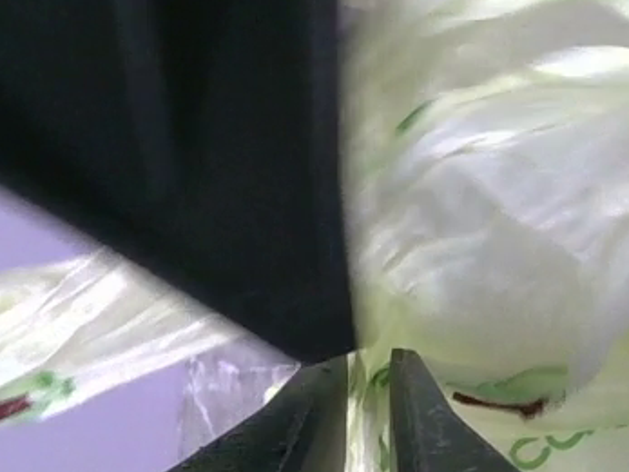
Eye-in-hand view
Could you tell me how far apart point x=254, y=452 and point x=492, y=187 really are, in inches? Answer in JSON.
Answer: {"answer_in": 3.2}
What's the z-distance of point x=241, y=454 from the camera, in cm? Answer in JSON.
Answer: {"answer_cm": 9.2}
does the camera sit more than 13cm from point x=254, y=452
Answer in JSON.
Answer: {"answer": false}
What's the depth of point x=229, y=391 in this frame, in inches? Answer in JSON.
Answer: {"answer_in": 23.9}
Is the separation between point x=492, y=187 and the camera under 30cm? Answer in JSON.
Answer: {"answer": true}
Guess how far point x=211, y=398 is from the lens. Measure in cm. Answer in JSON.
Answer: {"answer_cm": 63.0}
